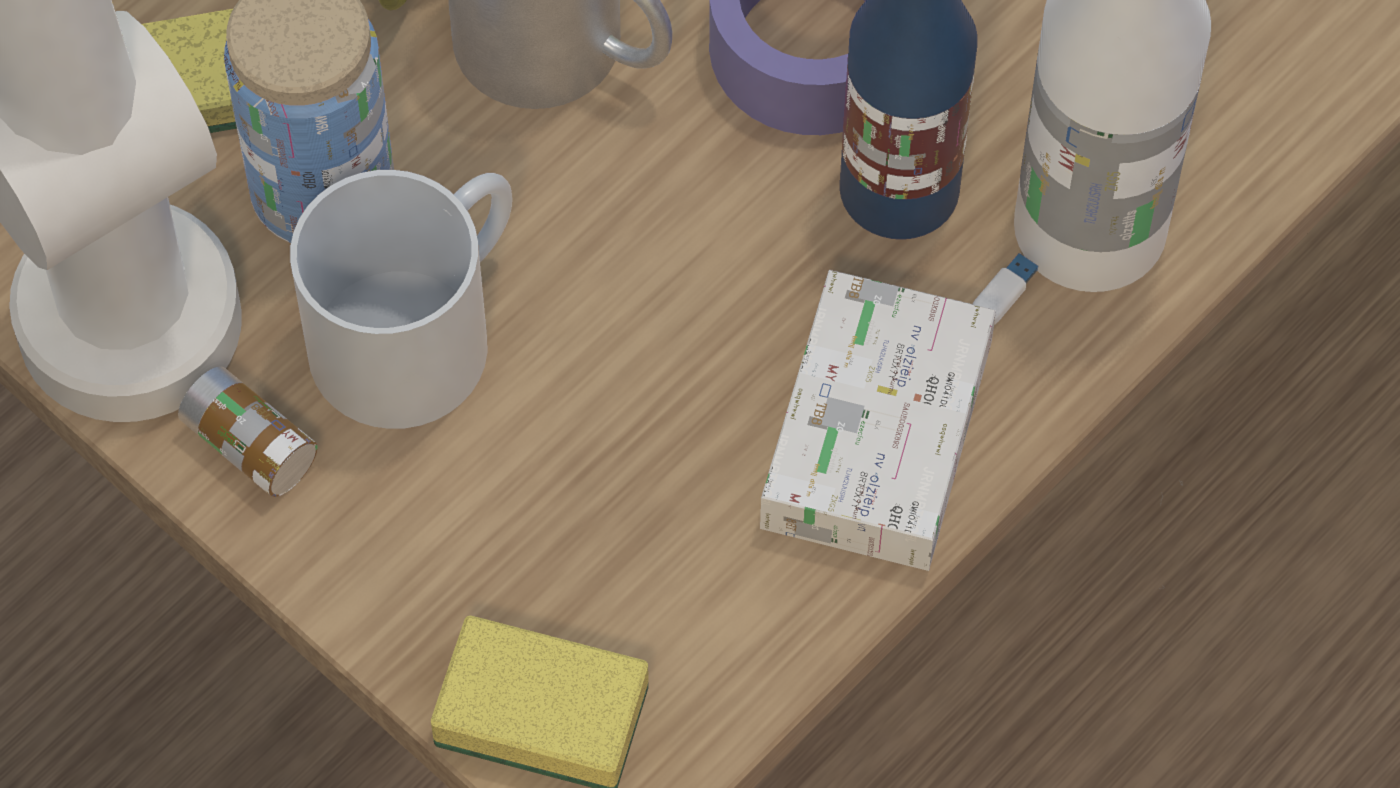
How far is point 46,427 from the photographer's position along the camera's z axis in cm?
298.8

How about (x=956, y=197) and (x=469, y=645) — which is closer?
(x=469, y=645)

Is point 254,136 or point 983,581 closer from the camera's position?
point 254,136

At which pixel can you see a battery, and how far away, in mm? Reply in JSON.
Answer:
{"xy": [247, 431], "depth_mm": 1892}

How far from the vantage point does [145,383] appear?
6.238ft

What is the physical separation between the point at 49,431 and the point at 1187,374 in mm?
853

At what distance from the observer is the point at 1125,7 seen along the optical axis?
5.808 ft

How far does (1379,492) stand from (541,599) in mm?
1224

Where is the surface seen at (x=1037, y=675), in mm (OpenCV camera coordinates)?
(244, 204, 2898)

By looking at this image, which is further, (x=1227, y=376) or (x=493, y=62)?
(x=1227, y=376)

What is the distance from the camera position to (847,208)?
1.982 meters

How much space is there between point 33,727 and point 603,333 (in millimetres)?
1056

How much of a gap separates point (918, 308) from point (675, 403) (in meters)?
0.126

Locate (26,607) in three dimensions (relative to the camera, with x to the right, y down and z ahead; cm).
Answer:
(-49.1, 15.6, 292.1)

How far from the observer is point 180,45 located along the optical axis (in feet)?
6.553

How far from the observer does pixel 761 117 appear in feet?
6.573

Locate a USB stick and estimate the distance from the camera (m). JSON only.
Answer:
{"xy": [1007, 286], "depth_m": 1.954}

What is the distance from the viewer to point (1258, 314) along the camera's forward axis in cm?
303.4

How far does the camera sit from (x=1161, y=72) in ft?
5.887
